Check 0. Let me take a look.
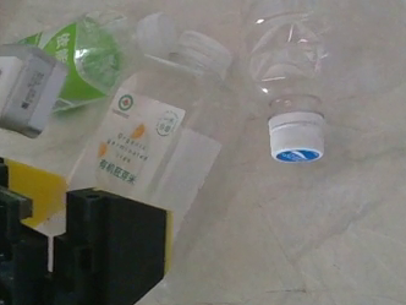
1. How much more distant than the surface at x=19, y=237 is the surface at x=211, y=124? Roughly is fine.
By about 13 centimeters.
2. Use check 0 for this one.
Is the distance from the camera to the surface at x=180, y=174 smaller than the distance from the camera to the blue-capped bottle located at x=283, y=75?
No
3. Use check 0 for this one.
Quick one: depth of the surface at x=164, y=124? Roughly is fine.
30 centimeters from the camera.
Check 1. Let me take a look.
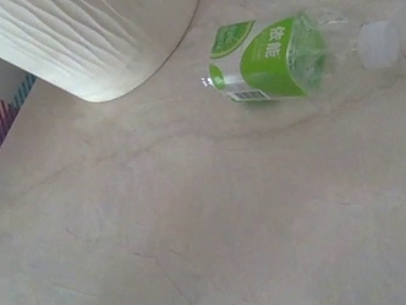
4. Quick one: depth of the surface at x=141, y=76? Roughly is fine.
Somewhere near 52 centimeters.
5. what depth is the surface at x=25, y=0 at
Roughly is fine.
41 centimeters, roughly.
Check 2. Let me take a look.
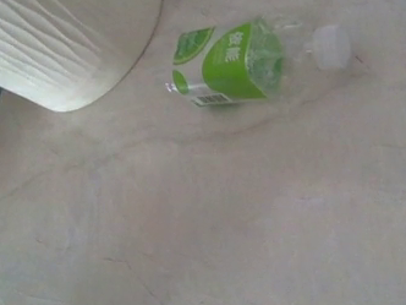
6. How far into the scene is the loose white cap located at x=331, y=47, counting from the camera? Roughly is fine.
It's 34 centimeters away.
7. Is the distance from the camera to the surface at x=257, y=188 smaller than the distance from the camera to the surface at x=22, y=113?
Yes
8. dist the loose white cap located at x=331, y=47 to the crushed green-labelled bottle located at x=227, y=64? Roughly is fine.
approx 8 centimeters
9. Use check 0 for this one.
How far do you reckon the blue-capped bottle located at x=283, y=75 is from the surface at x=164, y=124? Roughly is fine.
roughly 8 centimeters
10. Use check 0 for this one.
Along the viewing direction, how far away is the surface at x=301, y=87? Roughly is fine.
Close to 29 centimeters.
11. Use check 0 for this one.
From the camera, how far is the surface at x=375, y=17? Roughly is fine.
I'd say 31 centimeters.
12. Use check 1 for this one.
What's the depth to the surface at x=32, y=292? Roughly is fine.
The depth is 50 centimeters.
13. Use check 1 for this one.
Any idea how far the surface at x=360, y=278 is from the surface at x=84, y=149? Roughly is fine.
The distance is about 35 centimeters.
